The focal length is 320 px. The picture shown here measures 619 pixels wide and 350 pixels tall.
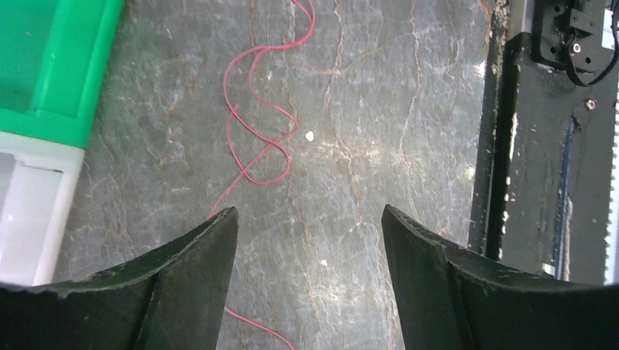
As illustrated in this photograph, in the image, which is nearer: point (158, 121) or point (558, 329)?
point (558, 329)

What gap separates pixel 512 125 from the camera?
285mm

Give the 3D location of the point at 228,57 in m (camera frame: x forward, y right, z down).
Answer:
(0.235, -0.065, -0.089)

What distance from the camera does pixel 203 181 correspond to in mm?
227

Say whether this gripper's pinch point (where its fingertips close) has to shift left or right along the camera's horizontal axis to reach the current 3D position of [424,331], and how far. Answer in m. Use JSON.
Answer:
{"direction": "right", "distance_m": 0.036}

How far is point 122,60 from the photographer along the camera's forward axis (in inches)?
8.65

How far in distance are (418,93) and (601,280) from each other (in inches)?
9.73

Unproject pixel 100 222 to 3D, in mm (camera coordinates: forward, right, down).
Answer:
(212, -146, 32)

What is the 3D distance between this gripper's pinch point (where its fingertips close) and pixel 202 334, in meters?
0.067

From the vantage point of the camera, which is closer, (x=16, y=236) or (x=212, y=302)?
(x=212, y=302)

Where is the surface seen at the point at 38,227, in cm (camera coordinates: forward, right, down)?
(17.3, -15.4, 2.9)

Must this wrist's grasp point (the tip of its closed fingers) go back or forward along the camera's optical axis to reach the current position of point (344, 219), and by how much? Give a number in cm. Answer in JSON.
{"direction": "forward", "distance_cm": 9.9}

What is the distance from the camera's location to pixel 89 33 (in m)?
0.183

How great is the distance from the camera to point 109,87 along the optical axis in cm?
21.7

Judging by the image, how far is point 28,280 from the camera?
0.564 feet

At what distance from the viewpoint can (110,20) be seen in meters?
0.191

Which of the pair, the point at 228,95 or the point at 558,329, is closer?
the point at 558,329

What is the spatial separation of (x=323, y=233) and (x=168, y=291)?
173 millimetres

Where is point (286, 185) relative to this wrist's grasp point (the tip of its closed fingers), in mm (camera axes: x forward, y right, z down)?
(91, -19, -12)

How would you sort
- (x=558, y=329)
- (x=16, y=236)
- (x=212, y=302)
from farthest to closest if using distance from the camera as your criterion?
1. (x=16, y=236)
2. (x=212, y=302)
3. (x=558, y=329)

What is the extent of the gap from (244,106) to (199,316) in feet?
0.554

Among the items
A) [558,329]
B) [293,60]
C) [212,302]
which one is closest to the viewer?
[558,329]

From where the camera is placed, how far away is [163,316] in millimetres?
75

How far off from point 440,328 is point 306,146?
178 mm

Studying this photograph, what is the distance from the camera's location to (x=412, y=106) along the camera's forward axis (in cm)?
26.5

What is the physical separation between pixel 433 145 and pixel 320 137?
0.099 metres

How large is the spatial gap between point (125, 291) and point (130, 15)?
0.232 m
